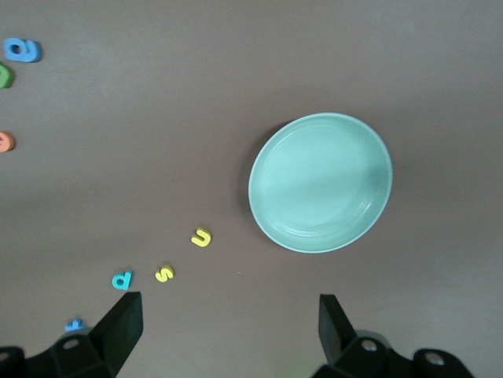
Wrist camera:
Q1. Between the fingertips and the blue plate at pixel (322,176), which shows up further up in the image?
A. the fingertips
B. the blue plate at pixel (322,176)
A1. B

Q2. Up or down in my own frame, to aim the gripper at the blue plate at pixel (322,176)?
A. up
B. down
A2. A

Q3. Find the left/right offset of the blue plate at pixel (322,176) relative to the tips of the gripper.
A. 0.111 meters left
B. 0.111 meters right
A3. B

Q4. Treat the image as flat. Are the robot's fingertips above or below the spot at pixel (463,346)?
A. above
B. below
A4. A

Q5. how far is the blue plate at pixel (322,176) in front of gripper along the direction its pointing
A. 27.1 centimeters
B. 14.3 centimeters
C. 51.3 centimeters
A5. A

